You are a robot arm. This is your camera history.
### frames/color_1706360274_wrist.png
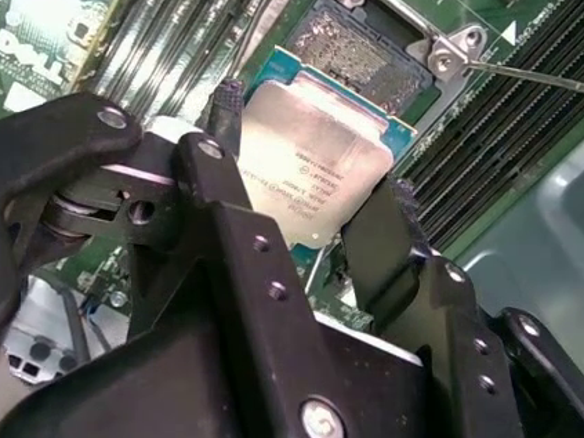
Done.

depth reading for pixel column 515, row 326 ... 116 mm.
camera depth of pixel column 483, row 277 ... 229 mm.
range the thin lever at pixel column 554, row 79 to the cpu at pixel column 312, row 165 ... 107 mm.
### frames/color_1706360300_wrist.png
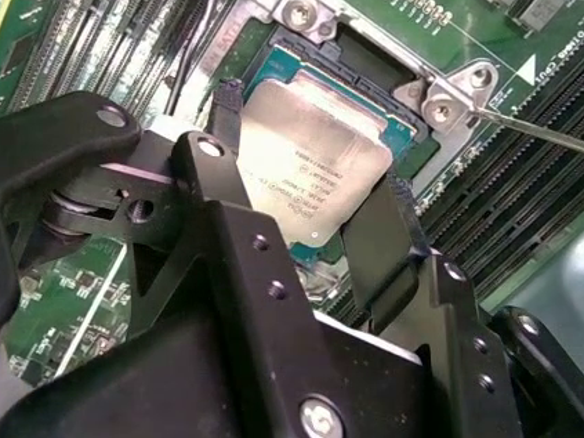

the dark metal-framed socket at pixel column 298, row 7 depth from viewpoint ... 134 mm.
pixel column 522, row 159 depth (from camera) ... 162 mm.
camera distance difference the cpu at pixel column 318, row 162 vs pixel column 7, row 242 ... 80 mm.
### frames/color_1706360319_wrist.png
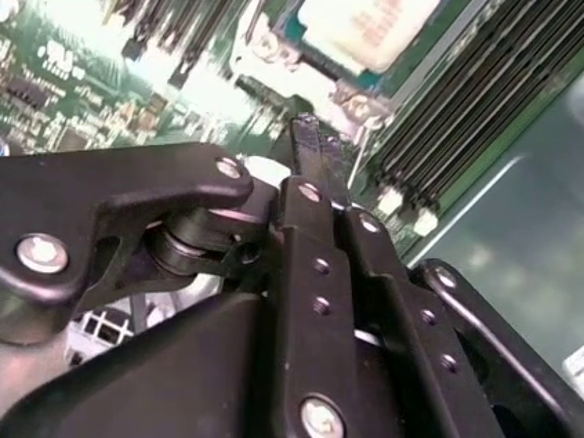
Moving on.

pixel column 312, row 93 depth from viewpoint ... 223 mm.
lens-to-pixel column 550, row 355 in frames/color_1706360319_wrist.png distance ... 179 mm.
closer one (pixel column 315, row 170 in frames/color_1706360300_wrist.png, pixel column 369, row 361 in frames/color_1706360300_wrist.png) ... Pixel column 369, row 361 in frames/color_1706360300_wrist.png.
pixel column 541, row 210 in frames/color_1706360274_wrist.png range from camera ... 221 mm.
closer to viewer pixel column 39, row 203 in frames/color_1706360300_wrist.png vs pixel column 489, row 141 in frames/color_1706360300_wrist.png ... Pixel column 39, row 203 in frames/color_1706360300_wrist.png.
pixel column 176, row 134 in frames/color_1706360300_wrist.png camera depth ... 119 mm.
